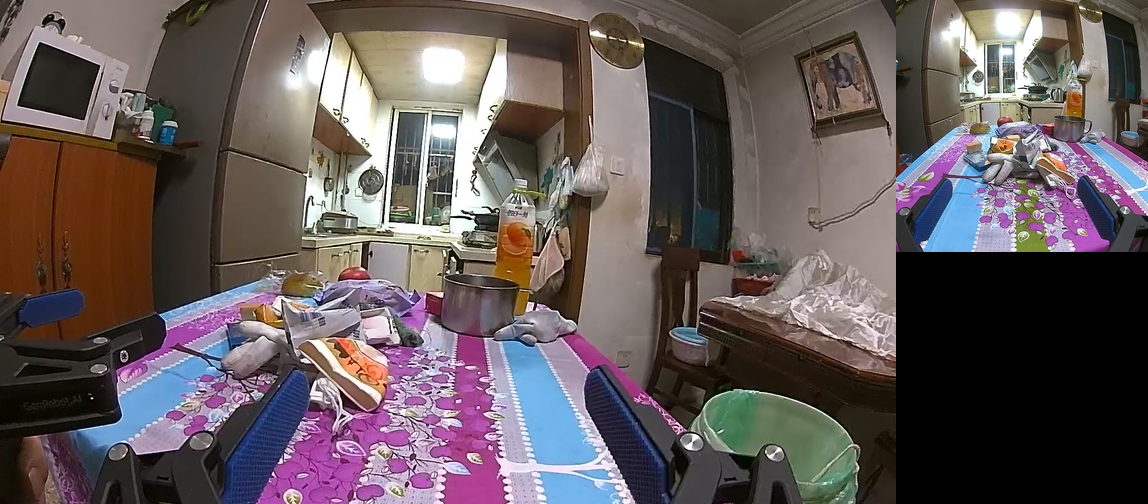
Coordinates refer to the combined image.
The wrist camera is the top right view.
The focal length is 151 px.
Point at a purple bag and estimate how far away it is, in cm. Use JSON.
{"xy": [1018, 130], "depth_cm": 62.9}
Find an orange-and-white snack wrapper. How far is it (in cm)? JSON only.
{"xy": [1054, 165], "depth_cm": 32.7}
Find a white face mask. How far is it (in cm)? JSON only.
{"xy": [1052, 180], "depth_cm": 30.9}
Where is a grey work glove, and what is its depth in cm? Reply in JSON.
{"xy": [1003, 165], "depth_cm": 33.6}
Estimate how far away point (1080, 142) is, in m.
0.588
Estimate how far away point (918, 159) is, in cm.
43.6
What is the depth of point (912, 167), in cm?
38.2
